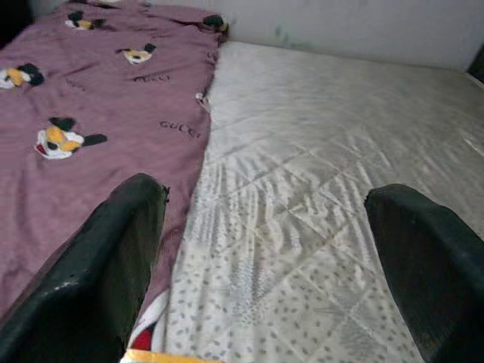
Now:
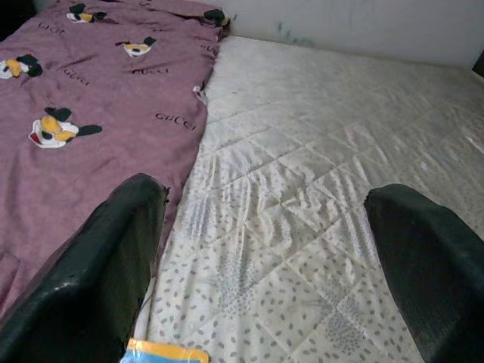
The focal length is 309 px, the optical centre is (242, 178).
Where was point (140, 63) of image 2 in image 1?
[141, 71]
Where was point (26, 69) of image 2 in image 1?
[27, 78]
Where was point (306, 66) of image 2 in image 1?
[305, 70]
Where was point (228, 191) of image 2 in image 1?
[235, 199]
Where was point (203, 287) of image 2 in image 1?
[217, 297]
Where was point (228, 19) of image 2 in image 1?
[227, 24]
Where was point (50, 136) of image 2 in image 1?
[55, 146]
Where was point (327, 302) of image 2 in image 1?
[339, 308]
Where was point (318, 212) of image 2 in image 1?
[325, 218]
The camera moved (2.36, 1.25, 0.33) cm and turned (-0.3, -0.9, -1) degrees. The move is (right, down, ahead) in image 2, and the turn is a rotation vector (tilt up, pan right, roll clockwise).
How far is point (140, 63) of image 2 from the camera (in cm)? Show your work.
Match in image 1: (141, 71)
Lens distortion: small
With the camera's turn undone = (141, 71) rotated by (0.3, 0.9, 1) degrees = (148, 68)
Parallax in x = 148 - 140 = 8 px, too small to triangulate
Depth by eye ≈ 89.3 cm
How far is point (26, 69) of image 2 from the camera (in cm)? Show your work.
Match in image 1: (27, 78)
Lens distortion: small
With the camera's turn undone = (27, 78) rotated by (0.3, 0.9, 1) degrees = (36, 74)
Parallax in x = 36 - 26 = 10 px
Pixels from centre = 36 - 242 = -206 px
Depth = (focal length × move right - pixels from centre × move ahead) / parallax = (309 × 2.36 - (-206) × 0.33) / 10 = (729.24 - (-67.98)) / 10 = 797.22 / 10 = 79.7 cm
